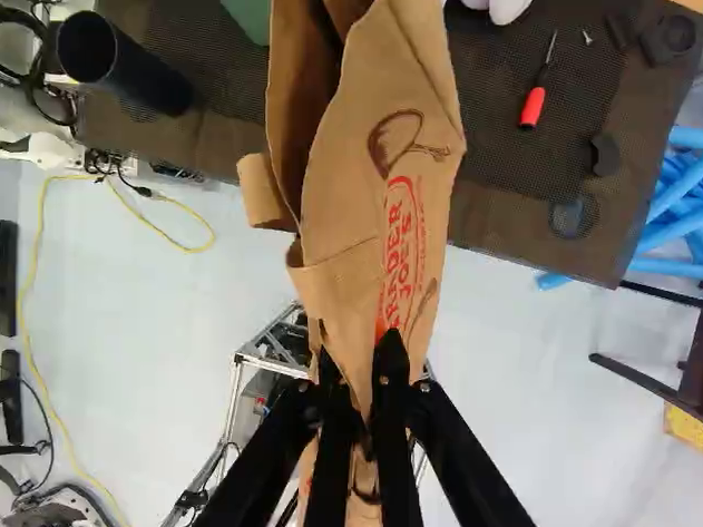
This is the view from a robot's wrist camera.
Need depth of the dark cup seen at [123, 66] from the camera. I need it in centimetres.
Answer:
approximately 36.1 cm
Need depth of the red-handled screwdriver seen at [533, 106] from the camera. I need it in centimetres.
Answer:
approximately 44.3 cm
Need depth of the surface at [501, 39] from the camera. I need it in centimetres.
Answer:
approximately 45.2 cm
